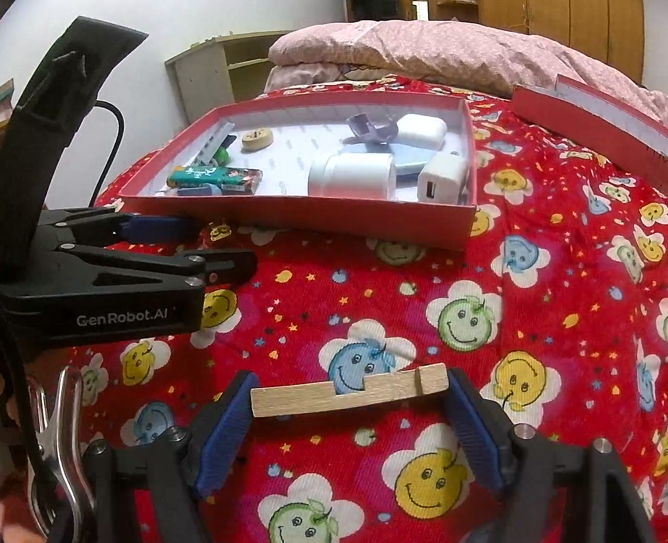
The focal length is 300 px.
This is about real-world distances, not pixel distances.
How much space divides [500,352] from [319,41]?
88.4 centimetres

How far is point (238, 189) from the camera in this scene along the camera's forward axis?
8.33 inches

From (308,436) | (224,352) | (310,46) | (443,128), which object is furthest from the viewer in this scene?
(310,46)

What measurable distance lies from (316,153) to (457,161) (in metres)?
0.122

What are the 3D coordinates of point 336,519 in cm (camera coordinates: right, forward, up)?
(0.0, 8.2, -9.1)

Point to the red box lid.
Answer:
[598, 129]

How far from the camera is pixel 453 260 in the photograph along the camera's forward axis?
151 millimetres

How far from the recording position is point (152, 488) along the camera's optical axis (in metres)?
0.046

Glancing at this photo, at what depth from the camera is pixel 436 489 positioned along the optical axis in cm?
8.3

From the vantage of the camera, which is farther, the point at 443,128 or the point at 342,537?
the point at 443,128

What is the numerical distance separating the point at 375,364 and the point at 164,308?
0.288 feet

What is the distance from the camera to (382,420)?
10.6 cm

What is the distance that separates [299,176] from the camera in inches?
8.60

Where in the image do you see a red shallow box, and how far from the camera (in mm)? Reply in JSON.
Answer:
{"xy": [303, 211], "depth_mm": 161}

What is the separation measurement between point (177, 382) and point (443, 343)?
13.1 centimetres

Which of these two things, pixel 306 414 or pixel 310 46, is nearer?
pixel 306 414

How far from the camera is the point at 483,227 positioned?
0.162m

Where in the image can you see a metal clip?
(61, 448)

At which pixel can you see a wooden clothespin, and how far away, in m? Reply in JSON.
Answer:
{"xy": [351, 399], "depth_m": 0.102}

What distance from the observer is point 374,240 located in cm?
16.9

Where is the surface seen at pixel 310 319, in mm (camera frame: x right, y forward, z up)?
(-11, 141, -23)

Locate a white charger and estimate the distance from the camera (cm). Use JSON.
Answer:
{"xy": [441, 178], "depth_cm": 15.8}
